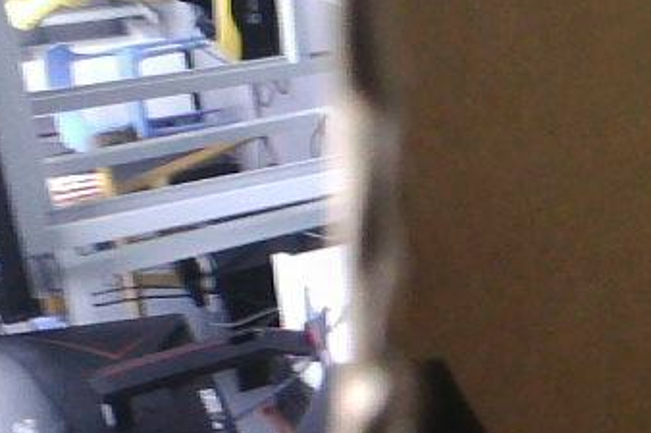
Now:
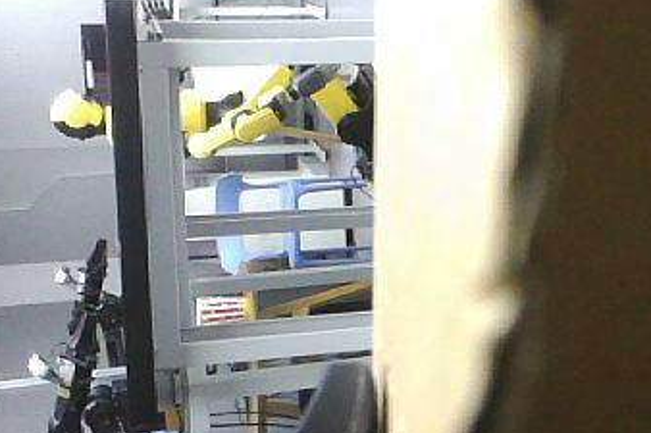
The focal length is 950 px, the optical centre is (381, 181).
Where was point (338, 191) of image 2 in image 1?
[178, 54]
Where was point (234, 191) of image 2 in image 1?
[65, 63]
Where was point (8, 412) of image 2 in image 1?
out of view
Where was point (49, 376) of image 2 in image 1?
out of view
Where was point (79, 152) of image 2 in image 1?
out of view
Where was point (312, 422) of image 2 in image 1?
on the gripper
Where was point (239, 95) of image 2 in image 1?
out of view
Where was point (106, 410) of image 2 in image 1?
out of view
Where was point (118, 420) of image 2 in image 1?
out of view
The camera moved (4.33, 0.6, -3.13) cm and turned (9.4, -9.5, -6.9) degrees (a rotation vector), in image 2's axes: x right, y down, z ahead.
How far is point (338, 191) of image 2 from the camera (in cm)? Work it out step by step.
In image 1: (178, 54)
Lens distortion: small
Corrected for the turn = (178, 54) rotated by (-9.4, 9.5, 6.9) degrees = (347, 198)
Disparity in x = 347 − 338 = 9 px, too small to triangulate
Depth by eye ≈ 376.1 cm
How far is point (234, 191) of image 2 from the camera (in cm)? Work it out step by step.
In image 1: (65, 63)
Lens distortion: small
Corrected for the turn = (65, 63) rotated by (-9.4, 9.5, 6.9) degrees = (241, 195)
Disparity in x = 241 − 234 = 7 px, too small to triangulate
Depth by eye ≈ 379.1 cm
